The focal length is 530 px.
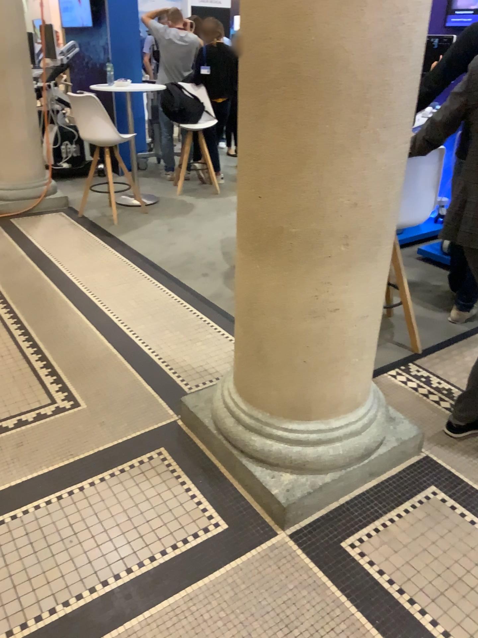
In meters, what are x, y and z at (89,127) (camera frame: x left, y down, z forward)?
(1.27, -1.60, 4.48)

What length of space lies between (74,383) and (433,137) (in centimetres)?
189

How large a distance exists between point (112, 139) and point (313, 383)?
139 inches

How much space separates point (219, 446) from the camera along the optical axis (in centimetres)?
206

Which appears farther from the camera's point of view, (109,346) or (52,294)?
(52,294)

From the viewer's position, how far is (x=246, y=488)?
6.36 feet

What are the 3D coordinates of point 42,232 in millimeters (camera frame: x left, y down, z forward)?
(1703, -734, 4590)

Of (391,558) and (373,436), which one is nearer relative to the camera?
(391,558)

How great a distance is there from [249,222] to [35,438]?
50.5 inches

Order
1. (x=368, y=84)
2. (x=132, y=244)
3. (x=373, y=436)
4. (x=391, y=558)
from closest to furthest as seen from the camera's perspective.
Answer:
(x=368, y=84), (x=391, y=558), (x=373, y=436), (x=132, y=244)

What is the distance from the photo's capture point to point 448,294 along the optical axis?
3357 mm

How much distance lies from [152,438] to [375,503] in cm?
92

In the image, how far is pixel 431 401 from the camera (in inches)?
96.8

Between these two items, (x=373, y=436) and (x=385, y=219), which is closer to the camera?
(x=385, y=219)

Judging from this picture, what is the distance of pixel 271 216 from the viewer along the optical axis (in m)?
1.61

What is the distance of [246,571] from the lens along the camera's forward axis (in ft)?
5.43

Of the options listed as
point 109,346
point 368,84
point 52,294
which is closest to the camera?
point 368,84

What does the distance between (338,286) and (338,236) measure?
0.16 metres

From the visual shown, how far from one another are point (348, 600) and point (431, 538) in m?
0.39

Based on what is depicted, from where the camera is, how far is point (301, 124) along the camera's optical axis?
1451 millimetres

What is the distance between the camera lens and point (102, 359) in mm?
2742

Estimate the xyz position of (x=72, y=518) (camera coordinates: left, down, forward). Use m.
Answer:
(0.58, 0.69, 1.83)

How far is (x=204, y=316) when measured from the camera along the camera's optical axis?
319 centimetres
